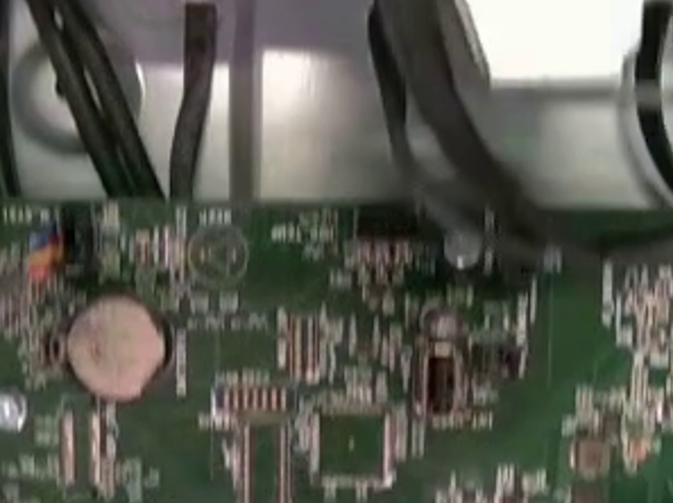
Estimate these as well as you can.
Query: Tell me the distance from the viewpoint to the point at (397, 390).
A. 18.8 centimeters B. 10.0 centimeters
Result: A.
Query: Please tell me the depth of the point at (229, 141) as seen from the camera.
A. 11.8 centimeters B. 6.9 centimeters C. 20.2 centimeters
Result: C.
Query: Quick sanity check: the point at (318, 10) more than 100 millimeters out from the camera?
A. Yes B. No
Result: A.
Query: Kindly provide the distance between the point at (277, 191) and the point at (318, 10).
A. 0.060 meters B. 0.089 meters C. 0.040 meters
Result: C.
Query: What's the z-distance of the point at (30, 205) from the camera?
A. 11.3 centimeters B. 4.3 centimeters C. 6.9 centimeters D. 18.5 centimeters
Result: D.
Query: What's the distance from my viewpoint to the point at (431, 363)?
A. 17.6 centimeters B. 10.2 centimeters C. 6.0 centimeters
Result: A.
